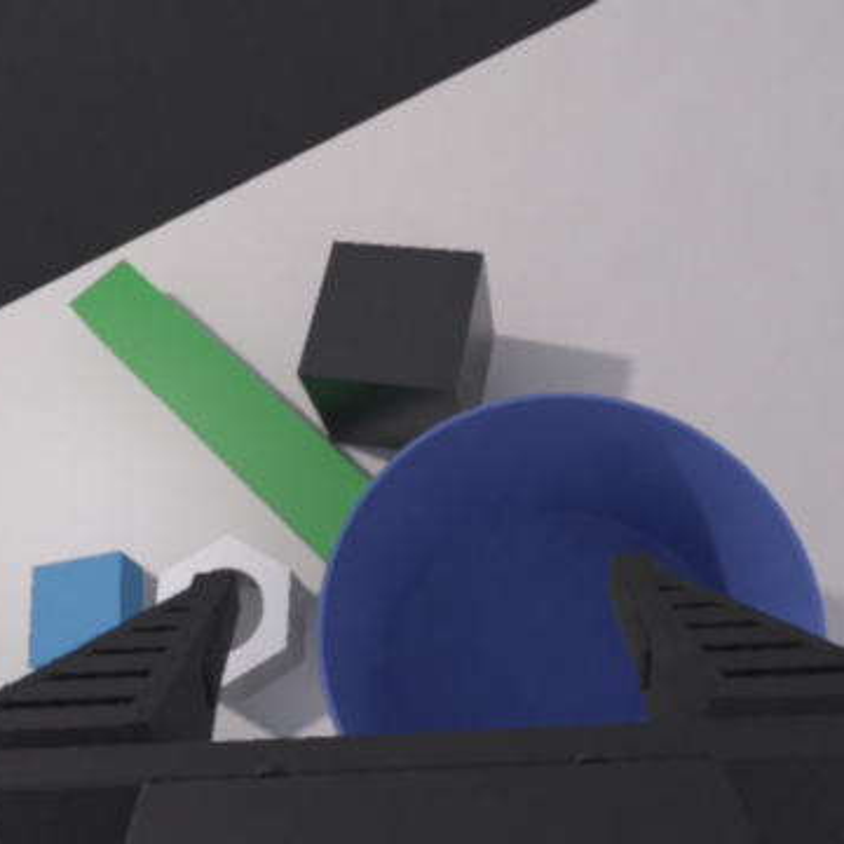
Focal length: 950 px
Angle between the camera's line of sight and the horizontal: 63 deg
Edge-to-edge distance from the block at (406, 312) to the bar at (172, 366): 0.4 cm
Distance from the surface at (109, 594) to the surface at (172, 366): 7.5 cm
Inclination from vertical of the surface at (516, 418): 0 deg
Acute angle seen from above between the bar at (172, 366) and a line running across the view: 45 deg
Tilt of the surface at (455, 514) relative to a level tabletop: 88 deg
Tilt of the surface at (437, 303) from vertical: 90 deg
